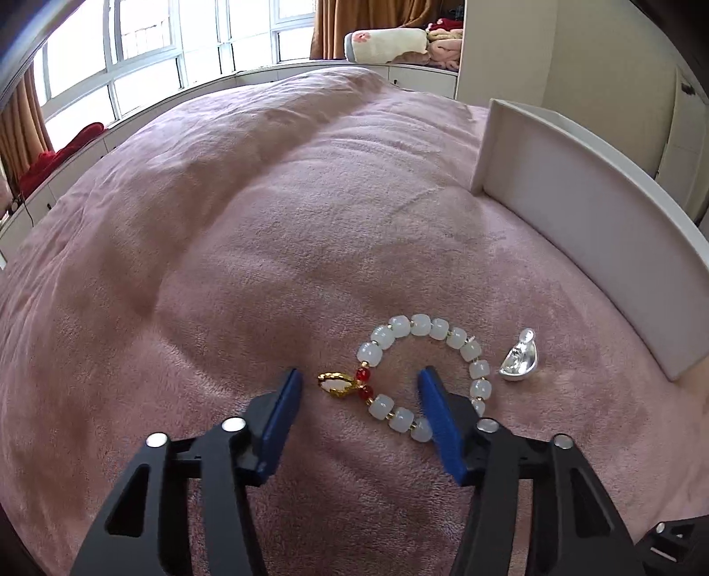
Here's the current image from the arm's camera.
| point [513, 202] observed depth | 8 inches. |
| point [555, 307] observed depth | 6 inches. |
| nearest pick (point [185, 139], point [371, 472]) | Point [371, 472]. |
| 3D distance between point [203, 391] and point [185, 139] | 11 inches. |
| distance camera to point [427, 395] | 4 inches. |
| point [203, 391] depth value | 4 inches. |
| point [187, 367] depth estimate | 4 inches. |
